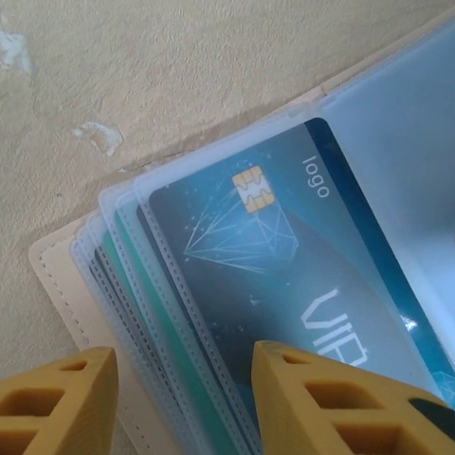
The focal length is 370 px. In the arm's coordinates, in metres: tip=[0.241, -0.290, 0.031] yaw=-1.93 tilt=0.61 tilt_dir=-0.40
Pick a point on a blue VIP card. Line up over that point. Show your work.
Blue VIP card: pixel (278, 257)
Going straight down, the gripper lands at: (181, 356)
Error right in the picture ≈ 0.025 m
Error up in the picture ≈ 0.027 m
Picture right, in the arm's axes = (cos(yaw), sin(yaw)) = (cos(-1.93), sin(-1.93)) = (-0.352, -0.936)
Picture up, in the arm's axes = (-sin(yaw), cos(yaw)) = (0.936, -0.352)
Move = error right × picture right + error up × picture up = 0.025 × (-0.352, -0.936) + 0.027 × (0.936, -0.352) = (0.016, -0.033) m
Goal = tip + move = (0.241, -0.290) + (0.016, -0.033) = (0.257, -0.323) m
Distance to move = √(0.016² + (-0.033)²) = 0.037 m
Lined up already (within 0.02 m)? 0.037 ≥ 0.02, so no
